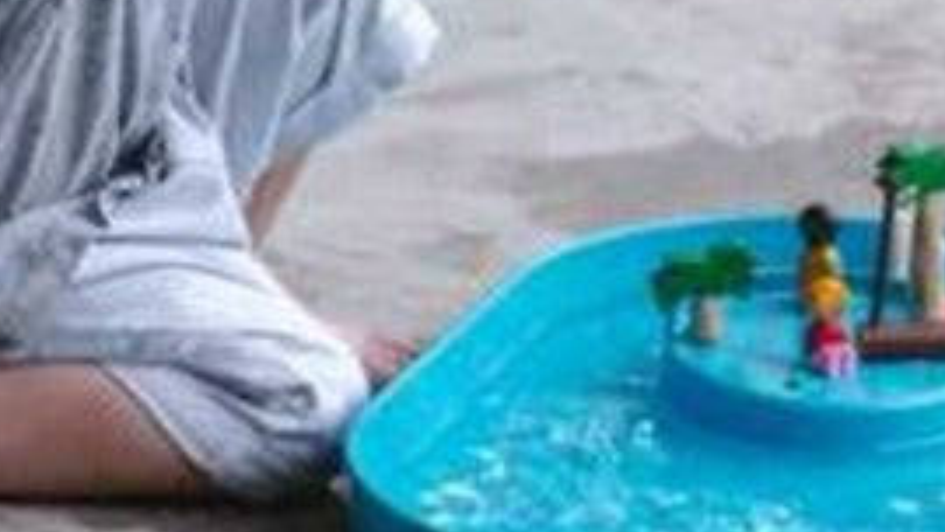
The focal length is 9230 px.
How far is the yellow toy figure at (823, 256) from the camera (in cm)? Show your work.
Opposite edges: (813, 202), (826, 311)
True size ≈ 6.5 cm
Size in the image = √((826 − 813)² + (311 − 202)²) = 110 px
Distance = focal length × true size ÷ size in the image = 9230 × 6.5 ÷ 110 = 545.4 cm
